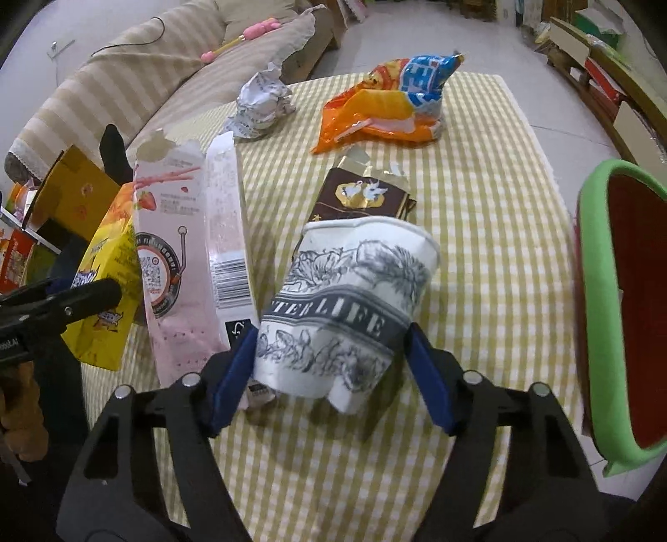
Of pixel (238, 367) and pixel (308, 142), the camera is closer to pixel (238, 367).
Seen from the camera, of pixel (481, 207) and the crumpled paper cup @ (354, 300) the further one is pixel (481, 207).
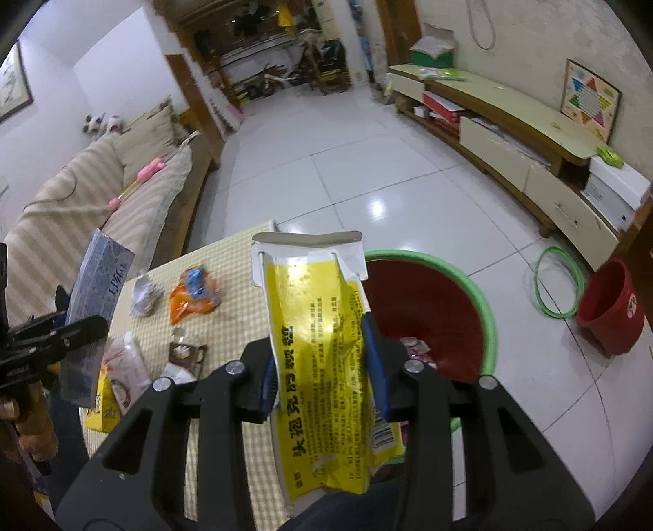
Of the red basin @ (429, 314) and pixel (143, 417), the camera is closer to pixel (143, 417).
Seen from the camera, of pixel (532, 306) and the torn yellow box @ (326, 360) the further one is pixel (532, 306).
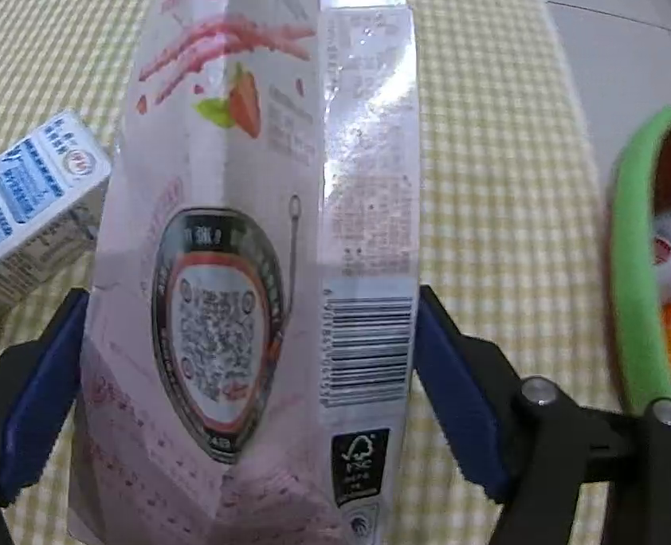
Of the milk carton @ (8, 225) and the cloth @ (486, 145), the camera is closer to the milk carton.
Seen from the camera, of pixel (453, 334) and pixel (163, 287) the further one is pixel (453, 334).
